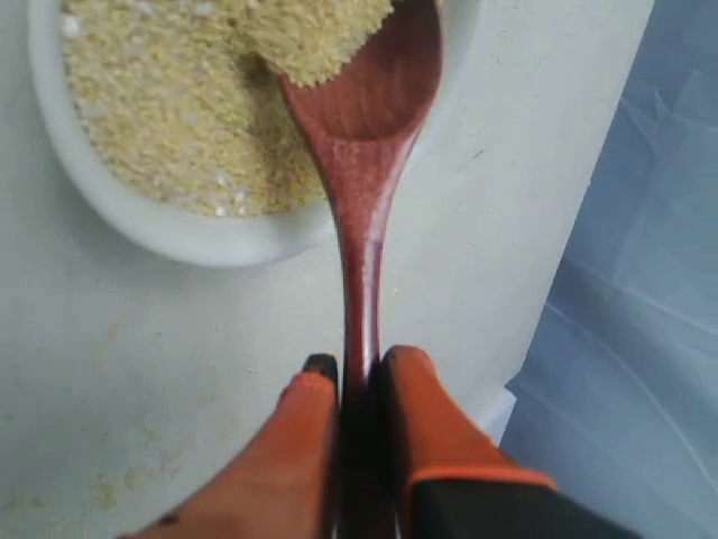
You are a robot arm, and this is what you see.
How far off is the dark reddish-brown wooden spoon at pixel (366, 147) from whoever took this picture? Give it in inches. 4.7
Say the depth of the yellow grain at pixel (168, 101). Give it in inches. 4.7
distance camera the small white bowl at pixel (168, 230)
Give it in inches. 5.3
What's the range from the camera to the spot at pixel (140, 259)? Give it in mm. 199
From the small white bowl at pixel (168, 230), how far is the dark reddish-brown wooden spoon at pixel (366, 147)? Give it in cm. 5.3
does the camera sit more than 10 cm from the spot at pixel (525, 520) no
